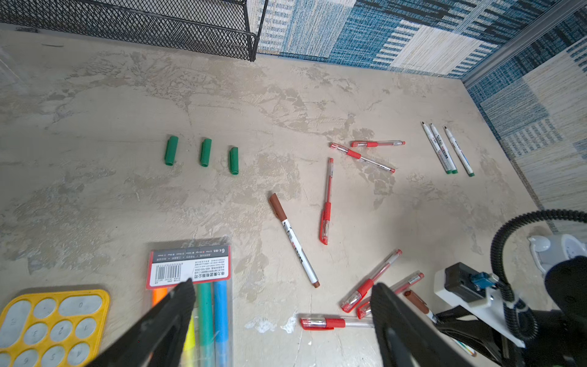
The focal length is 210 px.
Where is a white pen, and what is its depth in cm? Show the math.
Pixel: (449, 134)
Edges: (445, 126), (472, 176)
Span in pixels = √((472 - 445)² + (176 - 126)²) = 57 px
Actual span ≈ 13.7 cm
Distance from the camera = focal length × actual span / span in pixels = 210 × 13.7 / 57 = 50.5 cm
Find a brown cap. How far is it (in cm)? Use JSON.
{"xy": [274, 200], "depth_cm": 31.7}
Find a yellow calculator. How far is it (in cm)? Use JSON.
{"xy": [52, 329], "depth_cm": 19.7}
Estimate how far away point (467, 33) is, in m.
0.548
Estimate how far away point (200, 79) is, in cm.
37.2
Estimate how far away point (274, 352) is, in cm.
25.2
